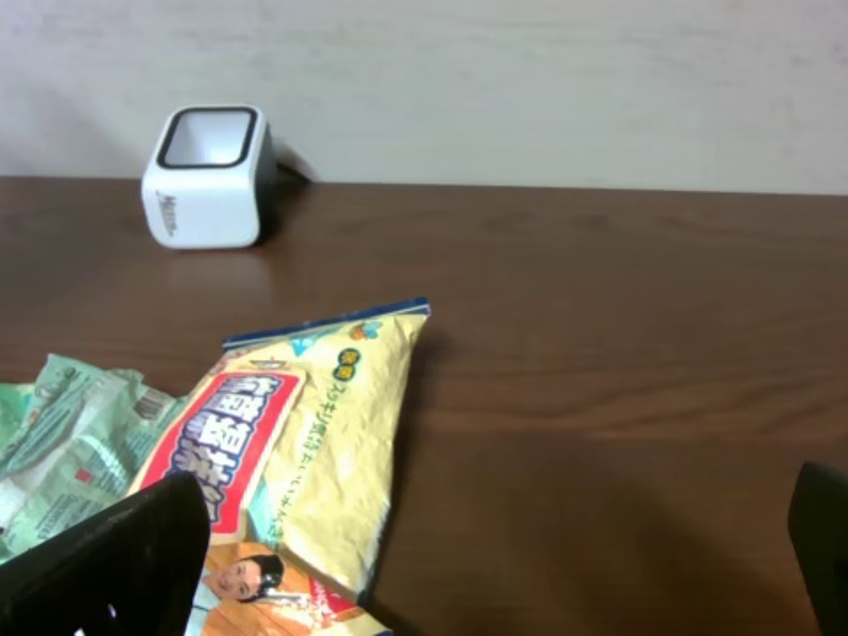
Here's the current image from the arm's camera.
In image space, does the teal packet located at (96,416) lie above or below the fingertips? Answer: above
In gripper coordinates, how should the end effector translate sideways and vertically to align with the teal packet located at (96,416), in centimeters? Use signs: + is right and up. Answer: (-18.5, -8.2)
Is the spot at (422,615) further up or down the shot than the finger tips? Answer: down
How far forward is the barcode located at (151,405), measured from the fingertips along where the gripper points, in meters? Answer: 0.174
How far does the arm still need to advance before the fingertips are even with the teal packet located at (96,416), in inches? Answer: 5.9
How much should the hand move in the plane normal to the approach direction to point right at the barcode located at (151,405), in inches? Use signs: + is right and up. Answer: (-6.9, -3.6)
